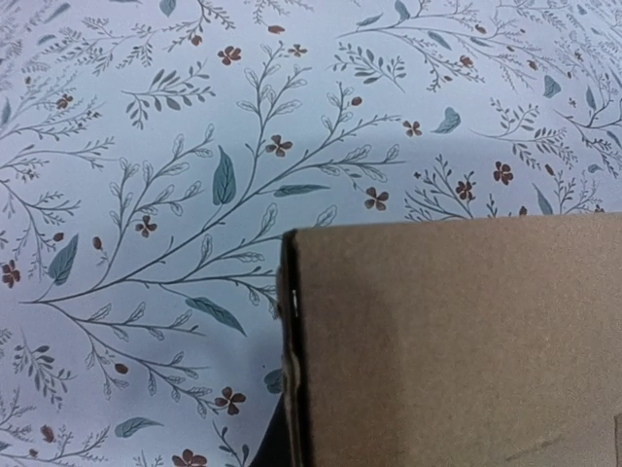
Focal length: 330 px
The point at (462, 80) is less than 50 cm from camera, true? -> Yep.
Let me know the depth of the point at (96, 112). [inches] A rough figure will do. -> The camera is 7 in from the point at (96, 112).
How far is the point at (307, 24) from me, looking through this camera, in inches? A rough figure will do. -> It's 8 in away.
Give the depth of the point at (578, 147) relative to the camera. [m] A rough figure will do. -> It's roughly 0.20 m from the lens.
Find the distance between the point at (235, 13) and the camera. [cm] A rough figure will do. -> I'd estimate 21 cm.
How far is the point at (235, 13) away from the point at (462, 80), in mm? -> 175 mm or so.
